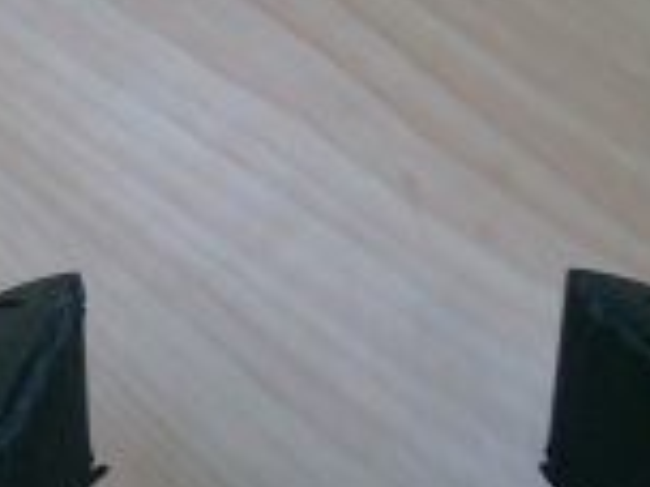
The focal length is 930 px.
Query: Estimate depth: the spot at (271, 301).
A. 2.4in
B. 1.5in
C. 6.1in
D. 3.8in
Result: C. 6.1in
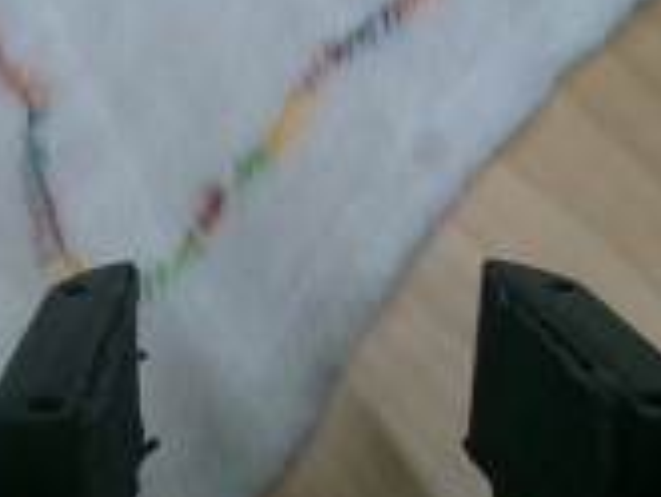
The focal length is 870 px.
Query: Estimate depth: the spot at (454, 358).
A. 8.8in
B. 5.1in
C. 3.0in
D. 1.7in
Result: B. 5.1in
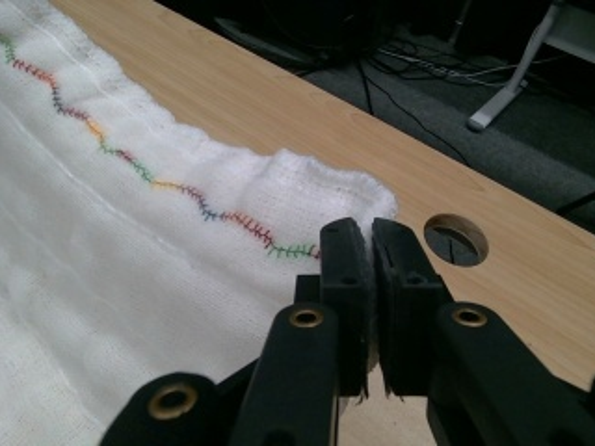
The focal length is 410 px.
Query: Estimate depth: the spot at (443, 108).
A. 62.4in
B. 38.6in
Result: A. 62.4in
